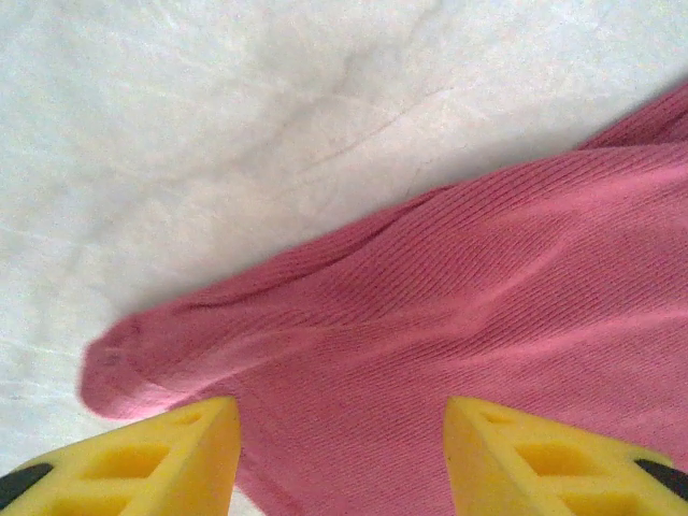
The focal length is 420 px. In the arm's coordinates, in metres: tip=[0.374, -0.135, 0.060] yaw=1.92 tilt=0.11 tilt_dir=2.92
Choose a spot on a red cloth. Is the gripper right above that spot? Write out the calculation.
Red cloth: pixel (521, 287)
Spot straight below the gripper: (334, 343)
Gap right in the image ≈ 0.057 m
Gap up in the image ≈ 0.013 m
Image right, in the arm's axes = (cos(yaw), sin(yaw)) = (cos(1.92), sin(1.92)) = (-0.342, 0.940)
Image up, in the arm's axes = (-sin(yaw), cos(yaw)) = (-0.940, -0.342)
Move = gap right × image right + gap up × image up = 0.057 × (-0.342, 0.940) + 0.013 × (-0.940, -0.342) = (-0.032, 0.049) m
Target = tip + move = (0.374, -0.135) + (-0.032, 0.049) = (0.342, -0.086) m
Length of the move = √((-0.032)² + 0.049²) = 0.059 m
Lined up (within 0.02 m)? 0.059 ≥ 0.02, so no
